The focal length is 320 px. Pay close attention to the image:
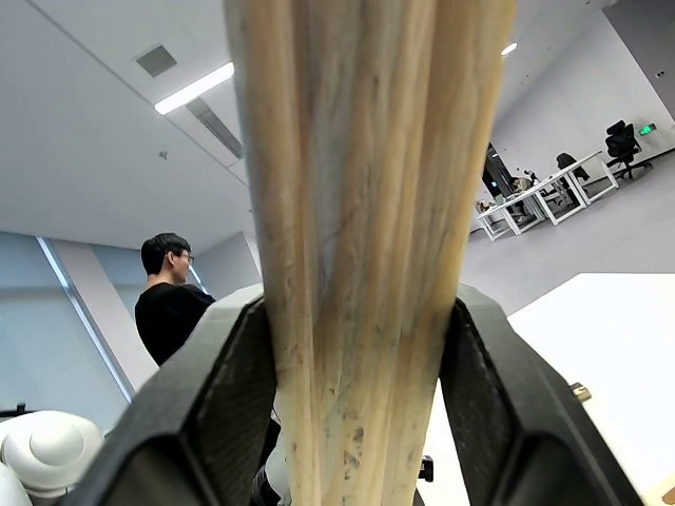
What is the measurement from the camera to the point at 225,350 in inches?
2.47

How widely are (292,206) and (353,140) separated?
18 mm

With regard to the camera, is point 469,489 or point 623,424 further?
point 623,424

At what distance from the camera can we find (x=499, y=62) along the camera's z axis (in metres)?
0.058

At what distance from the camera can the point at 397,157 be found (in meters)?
0.063

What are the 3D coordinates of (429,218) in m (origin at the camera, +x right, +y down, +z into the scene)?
(0.017, -0.010, 0.066)

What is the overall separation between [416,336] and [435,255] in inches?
0.81

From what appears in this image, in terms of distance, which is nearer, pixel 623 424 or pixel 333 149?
pixel 333 149

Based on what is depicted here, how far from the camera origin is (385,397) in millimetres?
84

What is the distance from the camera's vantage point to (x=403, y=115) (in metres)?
0.060

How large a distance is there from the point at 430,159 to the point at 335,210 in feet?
0.070

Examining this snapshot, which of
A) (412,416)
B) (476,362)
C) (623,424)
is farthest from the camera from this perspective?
(623,424)

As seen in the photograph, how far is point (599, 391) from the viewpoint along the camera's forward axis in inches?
15.57

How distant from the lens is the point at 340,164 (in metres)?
0.064

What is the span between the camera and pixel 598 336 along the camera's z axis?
493 millimetres

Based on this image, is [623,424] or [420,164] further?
[623,424]

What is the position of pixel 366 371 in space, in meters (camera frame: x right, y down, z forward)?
(0.005, 0.026, 0.080)

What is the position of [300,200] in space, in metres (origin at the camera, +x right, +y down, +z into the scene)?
(-0.010, -0.014, 0.065)

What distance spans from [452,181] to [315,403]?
65 millimetres

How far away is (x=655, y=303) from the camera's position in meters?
0.482

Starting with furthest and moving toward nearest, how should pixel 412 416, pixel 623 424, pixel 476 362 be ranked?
pixel 623 424
pixel 412 416
pixel 476 362

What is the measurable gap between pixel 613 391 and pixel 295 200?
1.593 feet
